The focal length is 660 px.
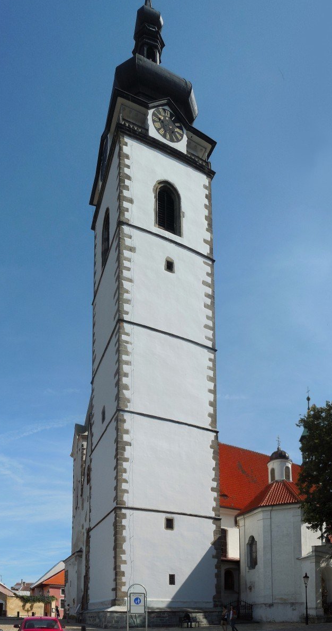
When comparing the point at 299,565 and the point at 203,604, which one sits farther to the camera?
the point at 299,565

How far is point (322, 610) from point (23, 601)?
35.0 meters

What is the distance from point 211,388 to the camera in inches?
1107

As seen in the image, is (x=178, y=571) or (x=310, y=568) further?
(x=310, y=568)

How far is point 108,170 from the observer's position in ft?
107

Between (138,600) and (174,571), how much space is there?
4877 mm

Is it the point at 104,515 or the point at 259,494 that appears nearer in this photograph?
the point at 104,515

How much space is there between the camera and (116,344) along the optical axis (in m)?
26.3

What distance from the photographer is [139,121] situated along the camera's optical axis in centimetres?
3149

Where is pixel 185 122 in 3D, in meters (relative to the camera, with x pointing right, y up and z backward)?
(0.96, 9.53, -32.72)

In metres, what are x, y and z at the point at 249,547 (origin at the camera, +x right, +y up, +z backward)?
(4.19, -11.69, -33.20)

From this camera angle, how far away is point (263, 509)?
32.0 m

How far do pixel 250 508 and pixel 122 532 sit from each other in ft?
39.5

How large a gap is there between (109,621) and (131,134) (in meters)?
20.2

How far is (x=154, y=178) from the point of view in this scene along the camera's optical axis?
3025 cm

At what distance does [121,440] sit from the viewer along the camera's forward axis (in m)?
24.4

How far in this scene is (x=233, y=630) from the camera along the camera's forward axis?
21.5 metres

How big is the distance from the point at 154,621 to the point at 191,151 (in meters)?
21.9

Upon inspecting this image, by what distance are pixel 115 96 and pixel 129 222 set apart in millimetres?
7230

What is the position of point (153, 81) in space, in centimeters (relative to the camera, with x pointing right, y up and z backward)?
(-65, 1187, -3356)

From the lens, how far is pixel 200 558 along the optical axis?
25005 millimetres
